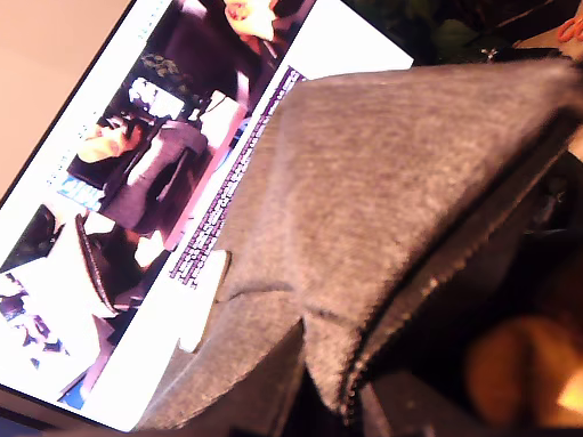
Which has the larger depth value, the surface at (366, 369) or the surface at (42, 187)?
The surface at (42, 187).
is the camera less than 70 centimetres away from the surface at (33, 347)
Yes.
Checking: how far is the surface at (282, 72) from my camera right now?
Around 59.4 centimetres.
Say the depth of the surface at (112, 414).
Around 53.5 centimetres.
Along the viewing direction, how far away is the surface at (74, 312)?
Around 52.1 centimetres.
The surface at (112, 414) is how far from the surface at (74, 312)?
Around 11.2 centimetres.
